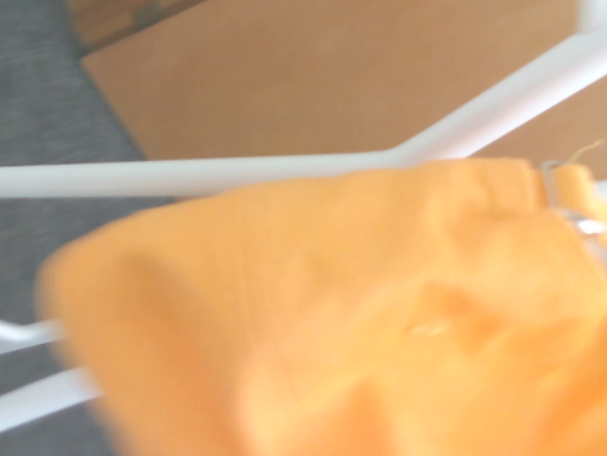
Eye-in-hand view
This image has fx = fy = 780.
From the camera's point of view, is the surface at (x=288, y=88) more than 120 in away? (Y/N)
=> N
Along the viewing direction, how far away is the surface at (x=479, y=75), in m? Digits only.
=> 1.624
